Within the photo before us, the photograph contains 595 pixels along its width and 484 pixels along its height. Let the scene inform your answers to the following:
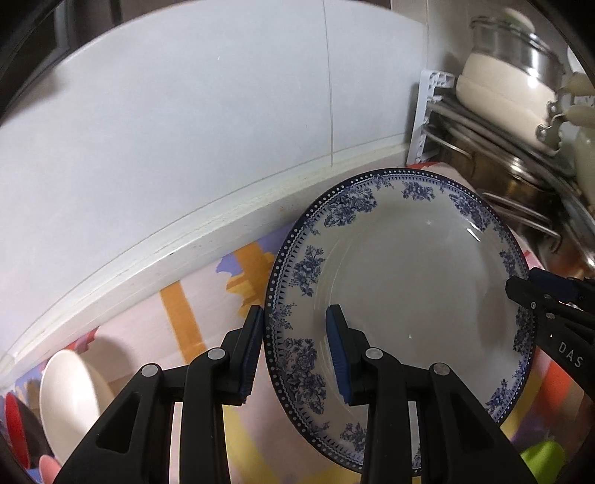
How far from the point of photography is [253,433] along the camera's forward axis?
0.418 ft

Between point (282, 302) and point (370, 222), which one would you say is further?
point (370, 222)

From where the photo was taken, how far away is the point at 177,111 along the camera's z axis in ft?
0.423

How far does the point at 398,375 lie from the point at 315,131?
8.45 inches

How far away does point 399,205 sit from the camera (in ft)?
0.496

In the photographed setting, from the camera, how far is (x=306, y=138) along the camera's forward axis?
0.673 ft

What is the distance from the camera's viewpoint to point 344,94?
0.611 ft

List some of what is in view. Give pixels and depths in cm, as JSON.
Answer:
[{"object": "plate", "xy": [402, 298], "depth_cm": 13.0}]

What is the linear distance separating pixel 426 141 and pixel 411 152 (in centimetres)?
3.0

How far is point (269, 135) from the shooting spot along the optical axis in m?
0.185

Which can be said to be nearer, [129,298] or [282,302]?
[282,302]

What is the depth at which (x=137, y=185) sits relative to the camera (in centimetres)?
14.9

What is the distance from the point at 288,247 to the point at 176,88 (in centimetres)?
14.1

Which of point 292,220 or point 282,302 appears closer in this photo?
point 282,302

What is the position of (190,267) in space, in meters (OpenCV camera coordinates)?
(-0.102, 0.015, 0.207)

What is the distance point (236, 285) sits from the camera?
0.203 metres

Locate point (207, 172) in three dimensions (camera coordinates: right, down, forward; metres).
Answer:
(-0.076, -0.069, 0.179)

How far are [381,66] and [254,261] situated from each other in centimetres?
25.2
